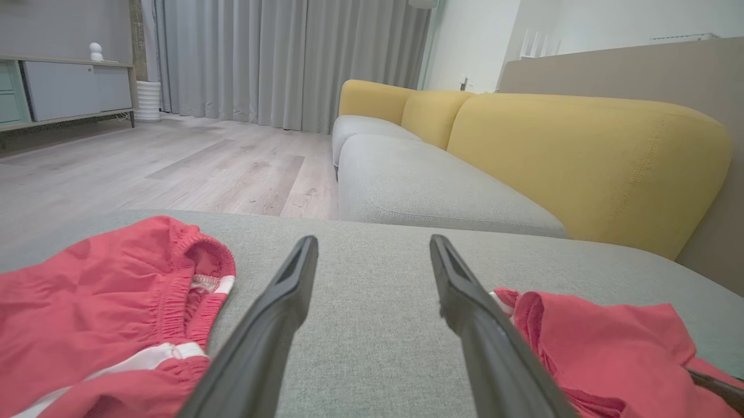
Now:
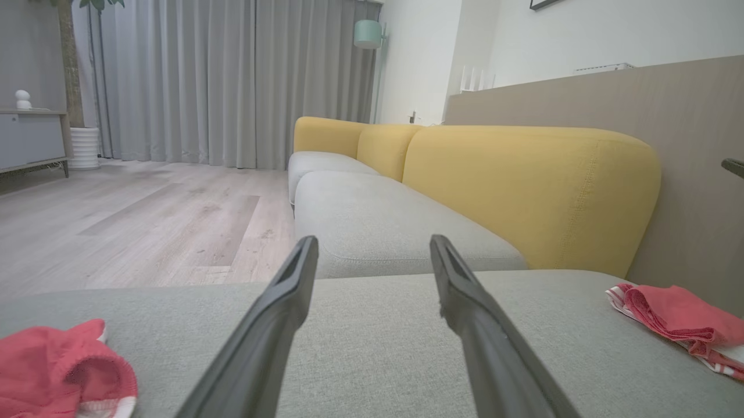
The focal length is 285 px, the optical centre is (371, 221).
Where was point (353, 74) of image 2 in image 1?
[405, 36]
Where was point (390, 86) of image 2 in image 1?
[442, 50]
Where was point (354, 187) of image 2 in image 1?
[399, 150]
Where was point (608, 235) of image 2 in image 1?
[660, 216]
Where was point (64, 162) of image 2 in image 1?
[130, 113]
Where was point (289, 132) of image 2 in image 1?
[335, 95]
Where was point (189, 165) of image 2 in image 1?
[240, 123]
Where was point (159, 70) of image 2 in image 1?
[215, 27]
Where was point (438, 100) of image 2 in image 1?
[494, 66]
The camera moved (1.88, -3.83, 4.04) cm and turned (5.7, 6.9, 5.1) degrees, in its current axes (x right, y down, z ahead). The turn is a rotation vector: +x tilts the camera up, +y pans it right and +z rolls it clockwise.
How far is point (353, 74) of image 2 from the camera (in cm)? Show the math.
In image 1: (405, 36)
Lens distortion: small
Corrected for the turn = (405, 36) rotated by (-5.7, -6.9, -5.1) degrees = (355, 74)
Parallax in x = 355 − 353 = 2 px, too small to triangulate
Depth by eye ≈ 336.2 cm
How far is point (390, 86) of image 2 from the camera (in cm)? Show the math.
In image 1: (442, 50)
Lens distortion: small
Corrected for the turn = (442, 50) rotated by (-5.7, -6.9, -5.1) degrees = (391, 86)
Parallax in x = 391 − 390 = 1 px, too small to triangulate
Depth by eye ≈ 284.3 cm
